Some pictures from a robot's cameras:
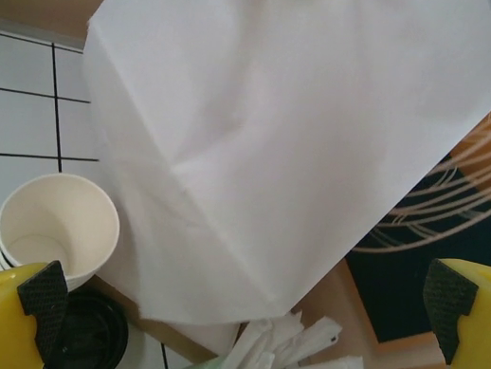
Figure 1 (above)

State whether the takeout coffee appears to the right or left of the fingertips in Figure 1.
left
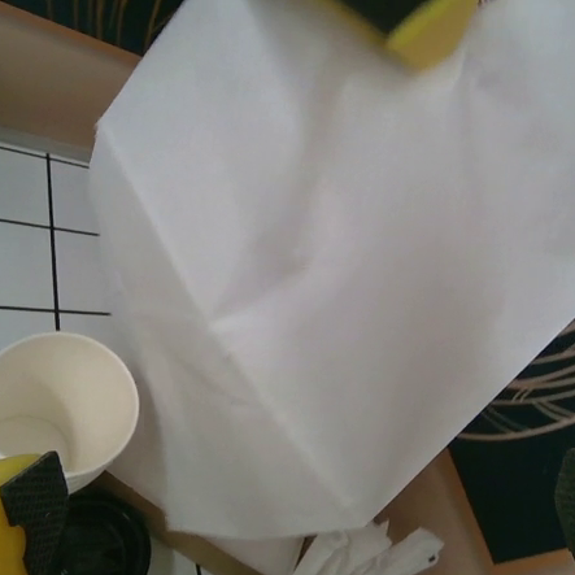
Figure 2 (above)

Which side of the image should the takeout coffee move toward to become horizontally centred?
right
